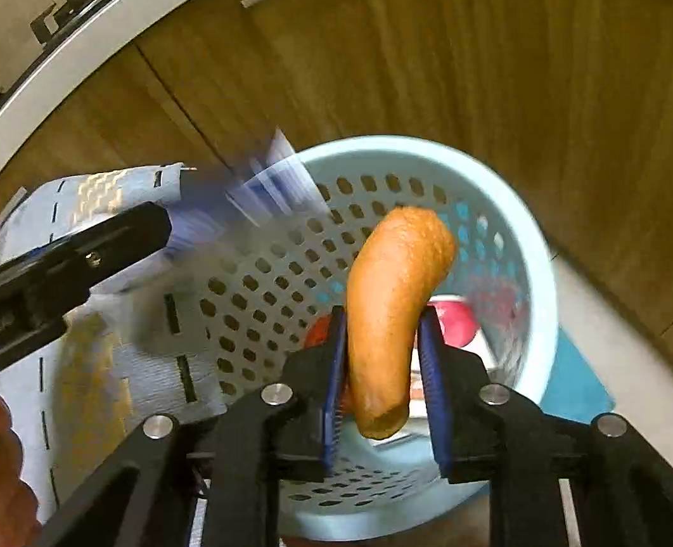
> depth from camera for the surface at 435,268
4.7 inches
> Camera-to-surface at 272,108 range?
19.3 inches
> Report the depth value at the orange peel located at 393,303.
4.2 inches
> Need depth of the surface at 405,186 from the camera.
11.5 inches
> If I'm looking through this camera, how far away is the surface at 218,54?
15.8 inches
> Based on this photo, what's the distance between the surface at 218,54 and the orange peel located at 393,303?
16.8 inches
